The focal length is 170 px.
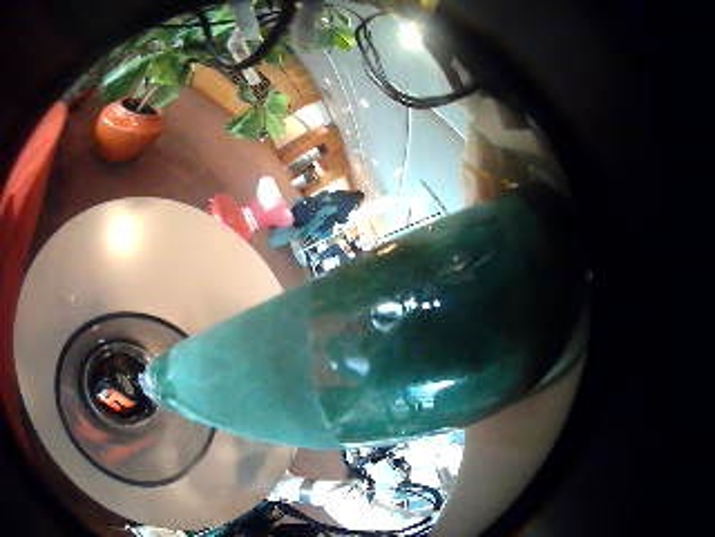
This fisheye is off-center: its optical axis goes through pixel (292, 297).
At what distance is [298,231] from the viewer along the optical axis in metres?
2.395

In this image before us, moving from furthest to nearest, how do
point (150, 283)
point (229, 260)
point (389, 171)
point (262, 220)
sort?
point (389, 171), point (262, 220), point (229, 260), point (150, 283)

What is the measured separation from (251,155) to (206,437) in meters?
4.741

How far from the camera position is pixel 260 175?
313.0 cm

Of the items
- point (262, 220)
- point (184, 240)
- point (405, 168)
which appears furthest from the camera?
point (405, 168)

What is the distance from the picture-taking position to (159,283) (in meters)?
0.314

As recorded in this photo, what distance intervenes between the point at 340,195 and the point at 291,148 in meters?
4.982

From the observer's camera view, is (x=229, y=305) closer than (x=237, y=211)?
Yes

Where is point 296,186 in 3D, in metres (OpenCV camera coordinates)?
(0.167, -4.159, 5.558)

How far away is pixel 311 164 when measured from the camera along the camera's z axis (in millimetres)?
5101

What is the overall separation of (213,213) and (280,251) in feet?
5.615

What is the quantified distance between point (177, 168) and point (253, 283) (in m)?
1.799

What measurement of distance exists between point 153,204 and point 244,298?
398 mm

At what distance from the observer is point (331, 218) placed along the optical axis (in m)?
2.198

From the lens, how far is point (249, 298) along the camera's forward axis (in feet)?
1.835

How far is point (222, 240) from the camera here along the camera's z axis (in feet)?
1.756

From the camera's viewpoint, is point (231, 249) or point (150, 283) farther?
point (231, 249)

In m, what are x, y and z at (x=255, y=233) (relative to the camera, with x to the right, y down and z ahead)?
(-0.509, -0.911, 2.264)

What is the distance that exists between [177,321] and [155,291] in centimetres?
8.1

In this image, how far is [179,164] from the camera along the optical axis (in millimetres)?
1280

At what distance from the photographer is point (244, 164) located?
104.80 inches

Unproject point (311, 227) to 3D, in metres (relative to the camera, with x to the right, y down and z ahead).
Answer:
(0.292, -1.030, 2.315)

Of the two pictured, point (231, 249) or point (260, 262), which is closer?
point (231, 249)
